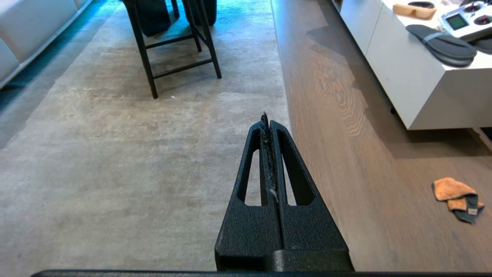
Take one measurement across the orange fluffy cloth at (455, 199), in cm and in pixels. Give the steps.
Actual size ≈ 11.0 cm
Edge pixels: (448, 208), (468, 186)
Size in the image = √((468 - 448)² + (208 - 186)²) = 30 px
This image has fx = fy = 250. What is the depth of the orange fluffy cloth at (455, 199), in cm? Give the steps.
Depth = focal length · actual size / size in the image = 250 · 11.0 / 30 = 91.7 cm
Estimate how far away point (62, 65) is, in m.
1.71
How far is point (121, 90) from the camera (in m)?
1.50
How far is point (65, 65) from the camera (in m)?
1.71
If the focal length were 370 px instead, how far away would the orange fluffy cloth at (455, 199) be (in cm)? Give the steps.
Depth = focal length · actual size / size in the image = 370 · 11.0 / 30 = 135.7 cm
